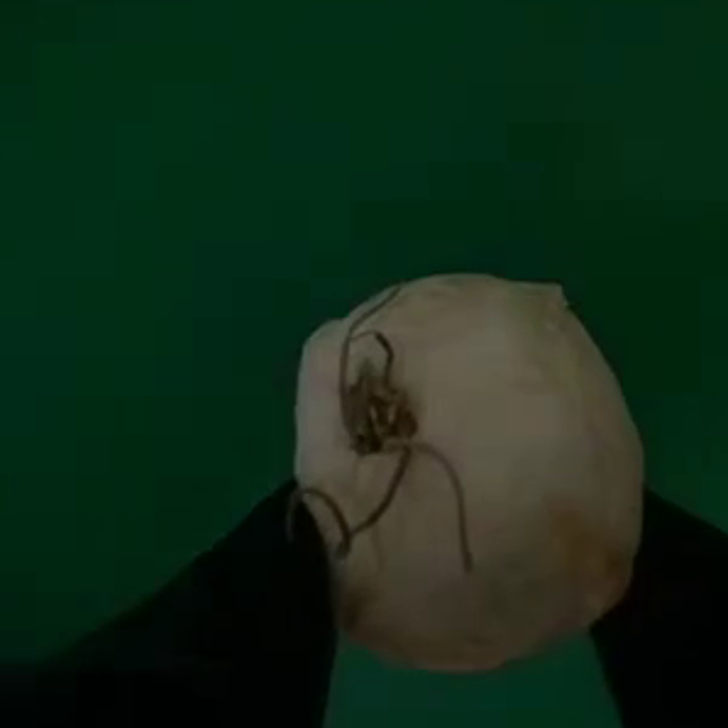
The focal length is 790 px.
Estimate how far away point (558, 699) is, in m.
0.17
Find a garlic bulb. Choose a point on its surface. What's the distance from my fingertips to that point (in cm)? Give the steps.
Where the fingertips would meet: pixel (467, 512), depth ≈ 11.0 cm
Garlic bulb: pixel (467, 443), depth ≈ 8.1 cm
Forward = object depth - fingertip depth = 8.1 - 11.0 = -2.9 cm
Right of the fingertips ≈ -0.3 cm
Down from the fingertips ≈ -1.2 cm
Straight-line distance = √(forward² + right² + down²) = √((-2.9)² + (-0.3)² + (-1.2)²) = 3.2 cm
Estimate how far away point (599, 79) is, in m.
0.15
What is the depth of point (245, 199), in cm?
16.0
